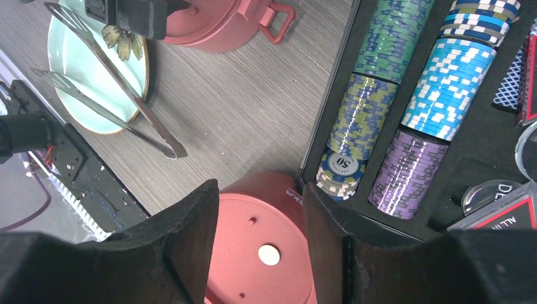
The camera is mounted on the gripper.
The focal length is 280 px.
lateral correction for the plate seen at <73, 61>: 28.8 cm to the left
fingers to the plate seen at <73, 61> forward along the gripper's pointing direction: 29.4 cm
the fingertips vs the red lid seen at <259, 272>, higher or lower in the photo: higher
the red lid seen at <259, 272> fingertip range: 14.9 cm
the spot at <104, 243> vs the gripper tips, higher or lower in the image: lower
